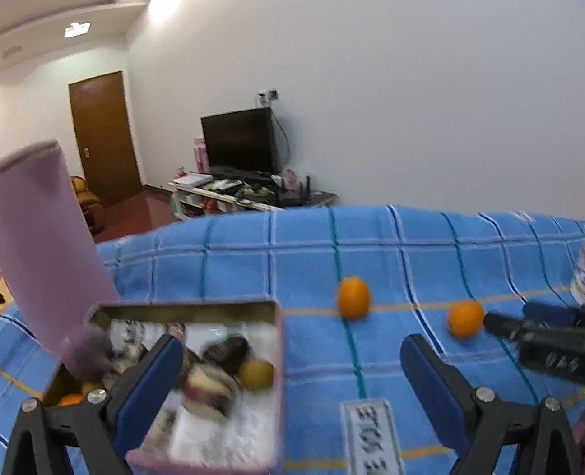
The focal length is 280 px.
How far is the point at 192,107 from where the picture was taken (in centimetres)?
232.2

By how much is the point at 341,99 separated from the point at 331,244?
1318 mm

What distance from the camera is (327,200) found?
158.3 cm

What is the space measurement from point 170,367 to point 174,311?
17.1 centimetres

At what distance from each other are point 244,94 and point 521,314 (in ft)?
6.734

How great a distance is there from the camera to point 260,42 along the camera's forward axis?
1528 mm

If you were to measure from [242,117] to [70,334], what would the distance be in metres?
1.792

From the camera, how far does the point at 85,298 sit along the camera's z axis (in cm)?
23.8

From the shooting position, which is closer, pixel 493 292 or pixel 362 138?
pixel 493 292

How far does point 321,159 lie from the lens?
162.1 cm

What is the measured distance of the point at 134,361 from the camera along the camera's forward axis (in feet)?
0.604

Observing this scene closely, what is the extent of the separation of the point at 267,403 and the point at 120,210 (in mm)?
3986

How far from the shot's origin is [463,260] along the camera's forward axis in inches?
11.67

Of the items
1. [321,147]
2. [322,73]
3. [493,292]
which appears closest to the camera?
[493,292]

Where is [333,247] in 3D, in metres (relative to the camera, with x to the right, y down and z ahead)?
(0.048, 0.011, 0.321)

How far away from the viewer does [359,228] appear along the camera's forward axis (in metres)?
0.330

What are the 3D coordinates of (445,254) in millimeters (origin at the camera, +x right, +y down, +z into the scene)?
(189, 17, 303)

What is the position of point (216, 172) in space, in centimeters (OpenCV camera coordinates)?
(-60.8, -53.2, 214.0)

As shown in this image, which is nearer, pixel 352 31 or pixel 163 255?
pixel 163 255

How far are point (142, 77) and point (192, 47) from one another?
142.2cm

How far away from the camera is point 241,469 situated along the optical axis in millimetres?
104

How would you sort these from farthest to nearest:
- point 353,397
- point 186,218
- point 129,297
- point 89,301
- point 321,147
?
1. point 186,218
2. point 321,147
3. point 129,297
4. point 89,301
5. point 353,397
